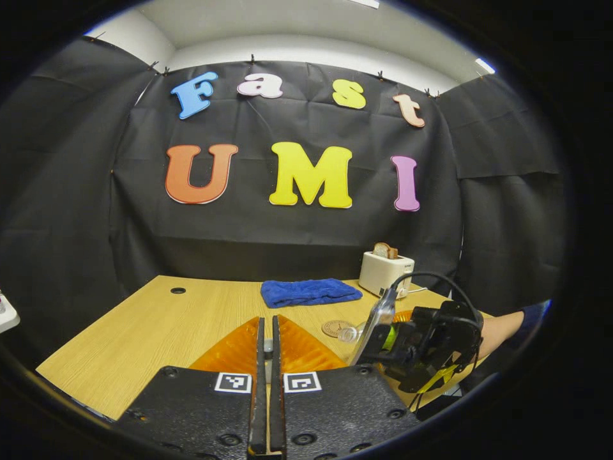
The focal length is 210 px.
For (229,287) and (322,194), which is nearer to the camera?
(229,287)

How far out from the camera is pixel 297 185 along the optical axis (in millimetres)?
752

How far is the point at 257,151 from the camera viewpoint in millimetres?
737

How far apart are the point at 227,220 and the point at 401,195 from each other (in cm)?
73.2

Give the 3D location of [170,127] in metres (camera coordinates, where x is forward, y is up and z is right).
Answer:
(0.660, 0.543, -0.579)

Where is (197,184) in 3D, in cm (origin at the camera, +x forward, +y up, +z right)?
(67.1, 19.8, -40.2)

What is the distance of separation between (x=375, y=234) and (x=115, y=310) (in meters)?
0.927

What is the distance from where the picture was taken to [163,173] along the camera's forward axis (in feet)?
2.089

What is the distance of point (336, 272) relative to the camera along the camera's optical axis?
2.561 ft

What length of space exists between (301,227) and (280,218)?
8.6 cm

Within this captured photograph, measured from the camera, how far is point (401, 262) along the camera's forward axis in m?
0.603

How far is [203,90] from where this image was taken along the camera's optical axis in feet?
2.285

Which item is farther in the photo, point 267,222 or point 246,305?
point 267,222

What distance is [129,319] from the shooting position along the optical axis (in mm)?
293

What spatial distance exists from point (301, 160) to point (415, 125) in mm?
767

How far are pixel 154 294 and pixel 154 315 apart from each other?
0.145 metres

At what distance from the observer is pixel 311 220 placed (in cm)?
75.5

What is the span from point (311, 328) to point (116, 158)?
1016 millimetres

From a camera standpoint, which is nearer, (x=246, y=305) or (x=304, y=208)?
(x=246, y=305)

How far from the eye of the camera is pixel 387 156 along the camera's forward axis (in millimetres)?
842

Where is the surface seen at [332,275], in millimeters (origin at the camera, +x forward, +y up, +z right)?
(778, -197, 105)
